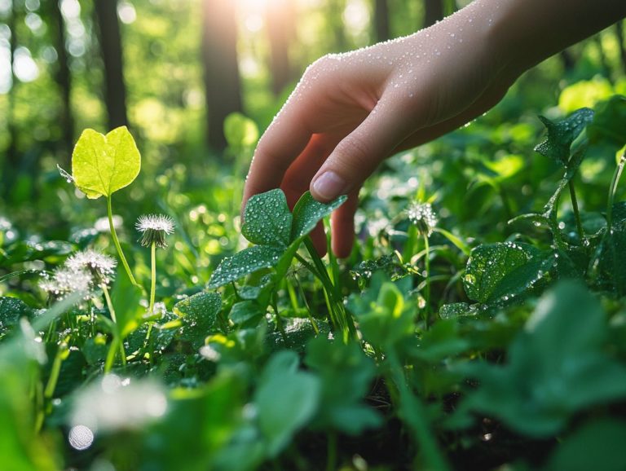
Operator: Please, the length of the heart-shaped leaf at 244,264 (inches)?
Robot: ~1.6in
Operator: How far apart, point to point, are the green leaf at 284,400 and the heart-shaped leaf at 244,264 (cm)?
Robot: ~12.5cm
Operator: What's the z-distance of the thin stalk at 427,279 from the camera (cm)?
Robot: ~42.8cm
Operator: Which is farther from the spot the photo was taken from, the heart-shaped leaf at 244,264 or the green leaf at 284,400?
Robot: The heart-shaped leaf
